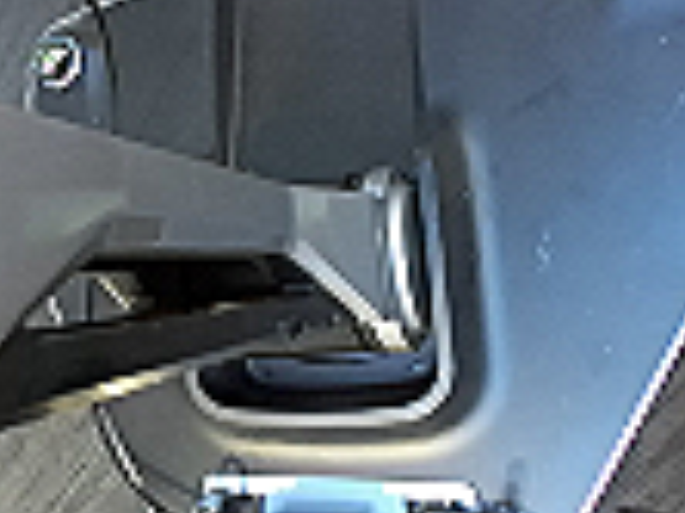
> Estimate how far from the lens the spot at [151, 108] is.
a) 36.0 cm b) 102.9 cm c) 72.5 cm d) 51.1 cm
d
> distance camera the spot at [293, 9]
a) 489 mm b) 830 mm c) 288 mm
a
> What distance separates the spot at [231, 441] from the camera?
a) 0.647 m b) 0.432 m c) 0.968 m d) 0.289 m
b
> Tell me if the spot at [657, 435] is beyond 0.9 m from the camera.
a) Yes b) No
b
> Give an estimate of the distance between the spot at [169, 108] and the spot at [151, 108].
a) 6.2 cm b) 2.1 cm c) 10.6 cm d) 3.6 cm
b
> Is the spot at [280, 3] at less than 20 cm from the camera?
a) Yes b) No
b
